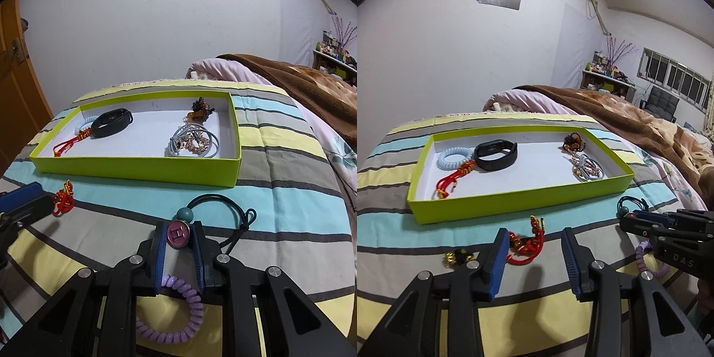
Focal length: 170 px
Seen from the camera, the brown blanket located at <633, 114> lies at a depth of ninety-three centimetres.
The estimated distance from the brown blanket located at <633, 114> to the green tray located at <509, 205> is one hundred twelve centimetres.
The depth of the green tray located at <509, 205> is sixteen centimetres.
The camera sees the surface at <498, 267> at a depth of eight centimetres.
